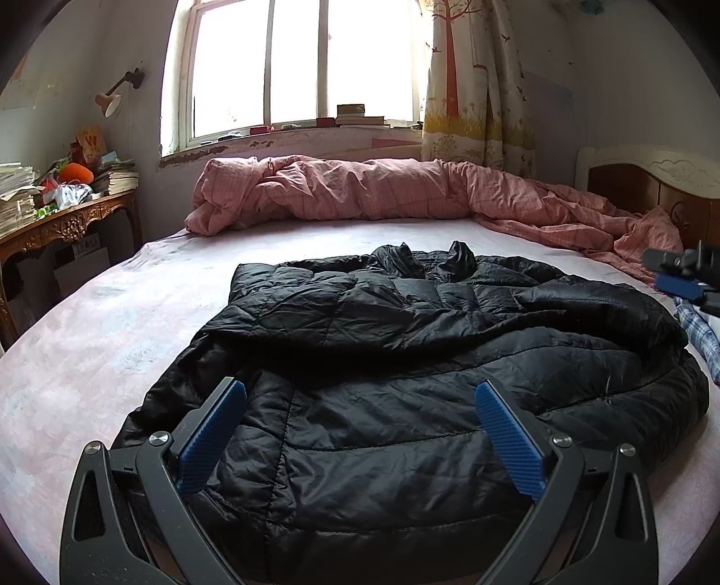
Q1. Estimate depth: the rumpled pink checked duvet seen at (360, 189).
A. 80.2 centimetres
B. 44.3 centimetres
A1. A

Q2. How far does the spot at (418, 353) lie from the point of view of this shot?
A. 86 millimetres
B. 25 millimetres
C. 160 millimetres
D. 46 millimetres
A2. C

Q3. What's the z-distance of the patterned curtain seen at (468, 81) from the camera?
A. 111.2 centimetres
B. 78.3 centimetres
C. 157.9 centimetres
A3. B

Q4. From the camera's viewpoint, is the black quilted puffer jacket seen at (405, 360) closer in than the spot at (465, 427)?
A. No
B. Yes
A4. A

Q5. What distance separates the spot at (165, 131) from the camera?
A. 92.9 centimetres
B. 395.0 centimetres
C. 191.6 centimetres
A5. A

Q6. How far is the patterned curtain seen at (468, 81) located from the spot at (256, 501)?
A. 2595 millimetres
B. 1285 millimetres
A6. B

